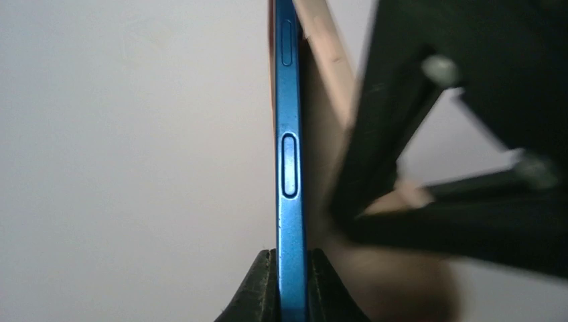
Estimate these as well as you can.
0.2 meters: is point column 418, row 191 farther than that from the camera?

Nope

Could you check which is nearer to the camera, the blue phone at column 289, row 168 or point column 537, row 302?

The blue phone at column 289, row 168

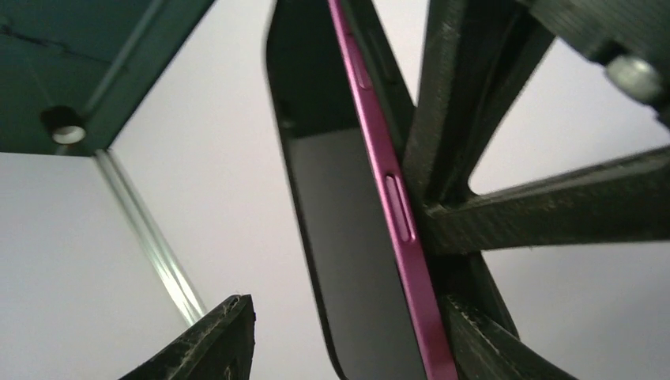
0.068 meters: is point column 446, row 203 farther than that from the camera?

Yep

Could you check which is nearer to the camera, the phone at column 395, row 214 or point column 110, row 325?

The phone at column 395, row 214

